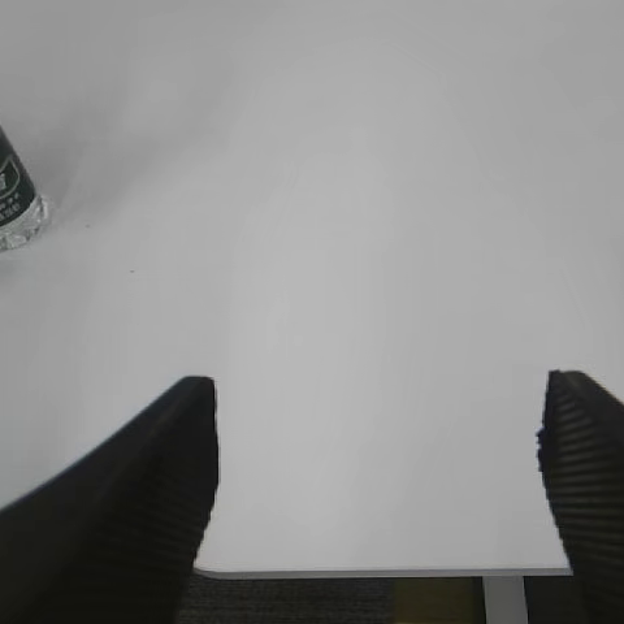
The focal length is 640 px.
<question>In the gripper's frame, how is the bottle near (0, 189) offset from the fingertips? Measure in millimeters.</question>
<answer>left: 239 mm; down: 39 mm; forward: 306 mm</answer>
